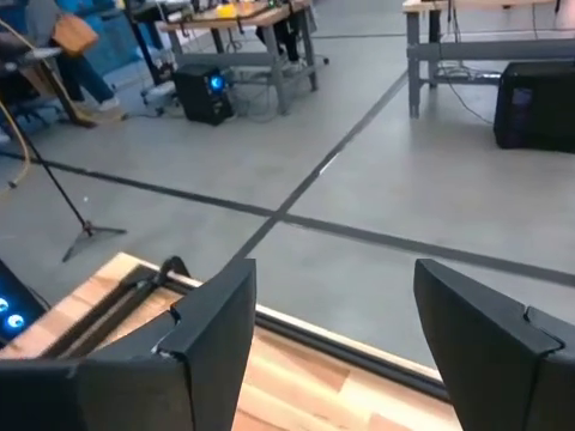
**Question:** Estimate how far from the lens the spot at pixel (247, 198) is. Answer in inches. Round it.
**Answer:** Maybe 107 inches.

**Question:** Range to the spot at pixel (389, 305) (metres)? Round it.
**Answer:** The spot at pixel (389, 305) sits about 1.76 metres away.

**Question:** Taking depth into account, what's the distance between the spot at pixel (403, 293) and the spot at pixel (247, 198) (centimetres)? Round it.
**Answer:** Around 132 centimetres, point to point.

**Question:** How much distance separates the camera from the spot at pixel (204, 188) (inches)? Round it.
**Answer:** Somewhere near 116 inches.

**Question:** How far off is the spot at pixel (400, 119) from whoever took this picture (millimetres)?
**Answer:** 3203 millimetres.

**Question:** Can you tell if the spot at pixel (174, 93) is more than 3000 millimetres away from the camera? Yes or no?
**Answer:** Yes

